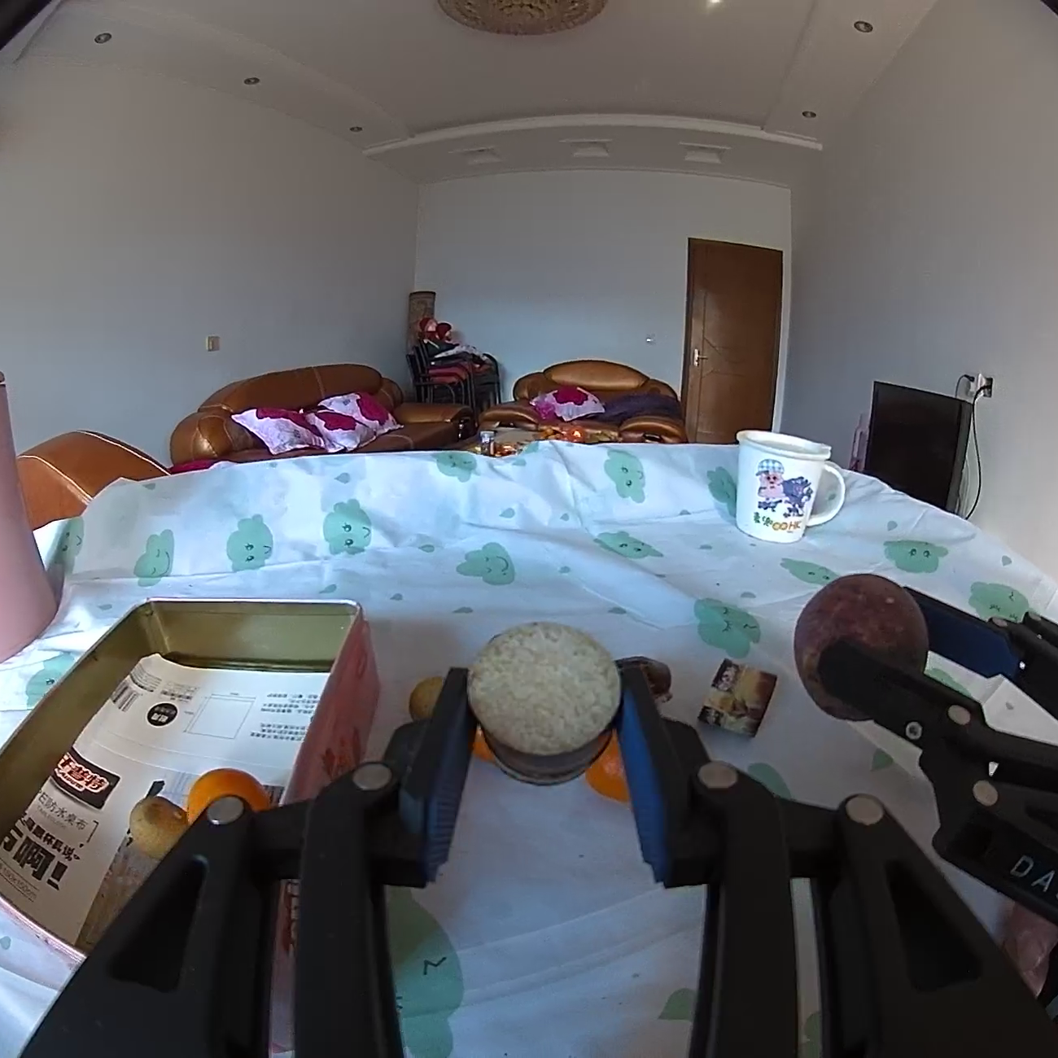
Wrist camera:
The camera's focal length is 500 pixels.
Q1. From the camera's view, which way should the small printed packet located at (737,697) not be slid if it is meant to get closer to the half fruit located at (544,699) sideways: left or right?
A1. right

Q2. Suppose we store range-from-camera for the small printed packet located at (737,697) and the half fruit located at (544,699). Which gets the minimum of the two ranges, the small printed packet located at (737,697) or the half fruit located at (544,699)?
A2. the half fruit

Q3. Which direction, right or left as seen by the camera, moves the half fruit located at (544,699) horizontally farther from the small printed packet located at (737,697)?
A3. left

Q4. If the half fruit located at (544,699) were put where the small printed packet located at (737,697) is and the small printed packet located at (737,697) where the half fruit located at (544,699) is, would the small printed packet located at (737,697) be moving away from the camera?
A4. no

